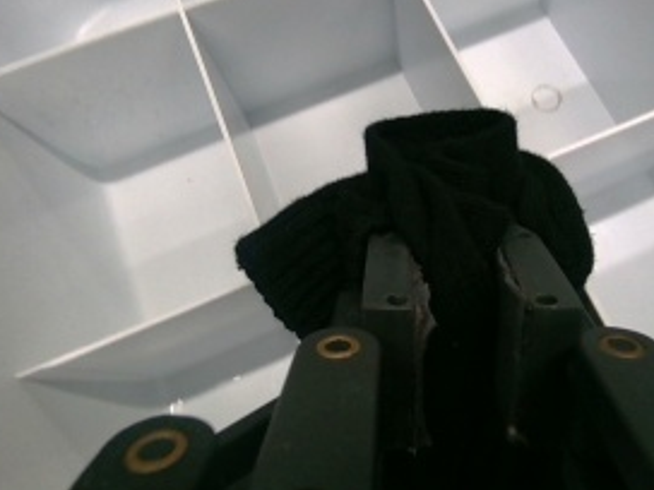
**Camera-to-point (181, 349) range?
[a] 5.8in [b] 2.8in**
a

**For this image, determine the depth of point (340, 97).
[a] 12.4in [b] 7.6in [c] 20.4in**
b

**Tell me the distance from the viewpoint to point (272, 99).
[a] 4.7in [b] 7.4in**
b

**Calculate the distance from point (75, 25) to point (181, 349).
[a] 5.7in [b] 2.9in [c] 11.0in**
a

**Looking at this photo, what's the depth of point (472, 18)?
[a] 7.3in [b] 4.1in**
a

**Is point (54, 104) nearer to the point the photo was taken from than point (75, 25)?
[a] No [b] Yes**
b

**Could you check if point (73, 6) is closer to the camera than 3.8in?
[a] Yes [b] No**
b

